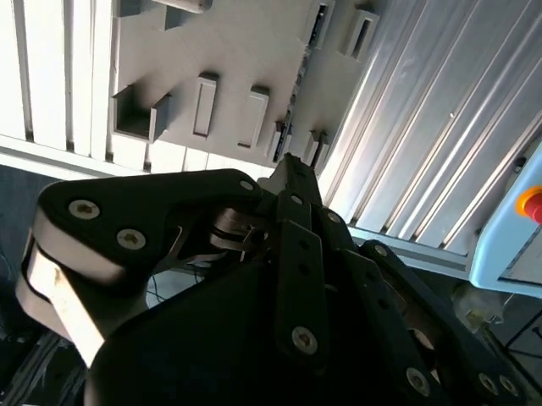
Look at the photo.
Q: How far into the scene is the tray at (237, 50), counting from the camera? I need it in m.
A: 0.29 meters
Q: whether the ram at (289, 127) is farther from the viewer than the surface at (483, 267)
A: no
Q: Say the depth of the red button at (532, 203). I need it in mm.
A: 313 millimeters
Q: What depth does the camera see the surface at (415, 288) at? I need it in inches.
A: 4 inches
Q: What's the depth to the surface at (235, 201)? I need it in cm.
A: 11 centimeters
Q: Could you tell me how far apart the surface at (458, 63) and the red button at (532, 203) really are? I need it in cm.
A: 15 centimeters
